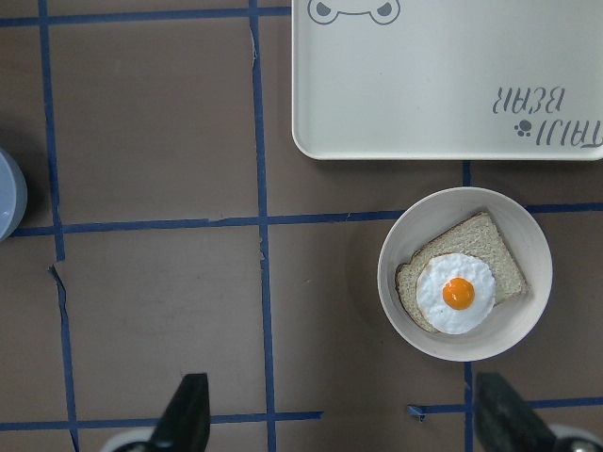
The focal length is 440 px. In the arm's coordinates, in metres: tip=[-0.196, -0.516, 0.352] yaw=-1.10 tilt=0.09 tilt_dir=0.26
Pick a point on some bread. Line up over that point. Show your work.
Bread: pixel (476, 237)
Going straight down, the gripper lands at: (311, 270)
Error right in the image ≈ 0.187 m
Error up in the image ≈ 0.035 m
Image right, in the arm's axes = (cos(yaw), sin(yaw)) = (cos(-1.10), sin(-1.10)) = (0.454, -0.891)
Image up, in the arm's axes = (-sin(yaw), cos(yaw)) = (0.891, 0.454)
Move = error right × image right + error up × image up = 0.187 × (0.454, -0.891) + 0.035 × (0.891, 0.454) = (0.116, -0.151) m
New position = tip + move = (-0.196, -0.516) + (0.116, -0.151) = (-0.080, -0.667) m
Distance to move = √(0.116² + (-0.151)²) = 0.190 m
Lined up before the move (within 0.02 m)? 0.190 ≥ 0.02, so no
